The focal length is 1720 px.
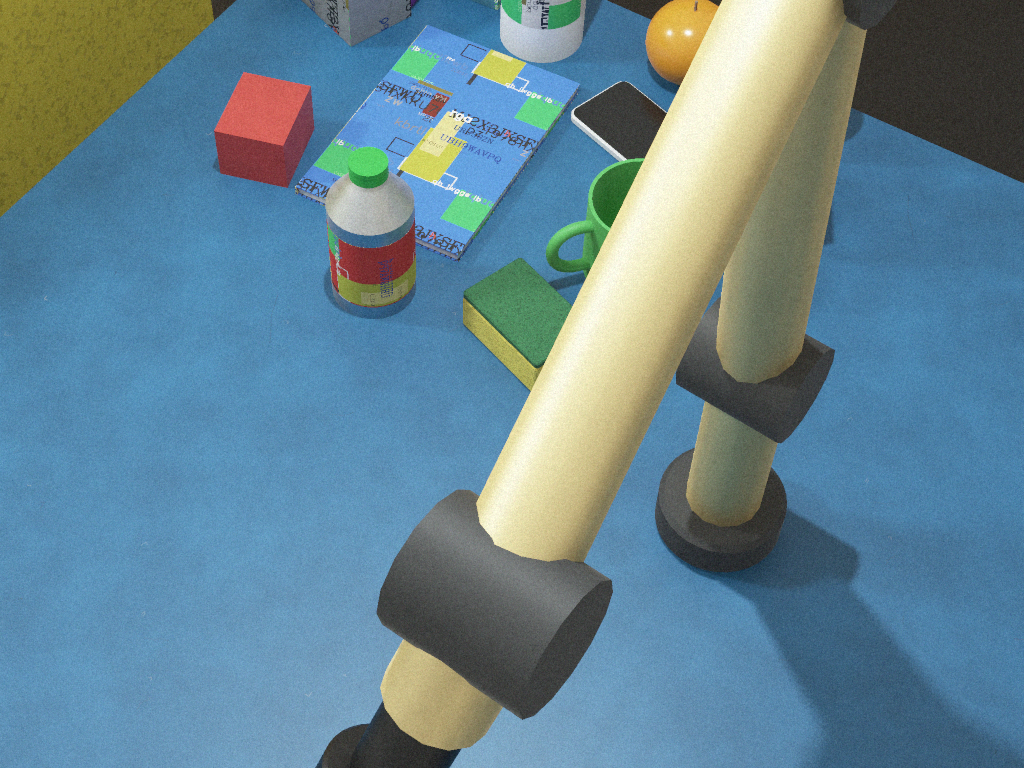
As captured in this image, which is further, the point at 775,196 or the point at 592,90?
the point at 592,90

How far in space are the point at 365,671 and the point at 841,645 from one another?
1.098ft

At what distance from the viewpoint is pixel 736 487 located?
3.896 feet

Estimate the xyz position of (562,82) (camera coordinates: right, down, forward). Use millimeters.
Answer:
(45, -267, 1524)

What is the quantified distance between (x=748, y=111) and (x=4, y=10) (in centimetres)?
111.2

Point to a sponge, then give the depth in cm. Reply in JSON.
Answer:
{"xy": [516, 317], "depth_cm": 132.8}

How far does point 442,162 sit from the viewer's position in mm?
1462

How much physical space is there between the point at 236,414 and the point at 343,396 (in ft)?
0.271

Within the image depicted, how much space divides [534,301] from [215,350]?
25.3 centimetres

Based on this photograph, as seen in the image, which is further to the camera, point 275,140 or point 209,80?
point 209,80

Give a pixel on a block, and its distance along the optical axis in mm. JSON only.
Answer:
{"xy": [264, 129], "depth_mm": 1422}

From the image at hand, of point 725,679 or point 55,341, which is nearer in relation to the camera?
point 725,679

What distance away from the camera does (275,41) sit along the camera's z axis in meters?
1.557

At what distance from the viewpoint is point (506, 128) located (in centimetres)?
148.8

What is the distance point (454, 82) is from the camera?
1519 millimetres

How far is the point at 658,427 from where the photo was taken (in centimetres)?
132.0

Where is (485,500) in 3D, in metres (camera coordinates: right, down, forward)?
(-0.012, 0.051, 0.748)

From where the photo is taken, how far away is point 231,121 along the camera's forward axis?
1.426 metres

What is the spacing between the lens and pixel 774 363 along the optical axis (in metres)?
1.065
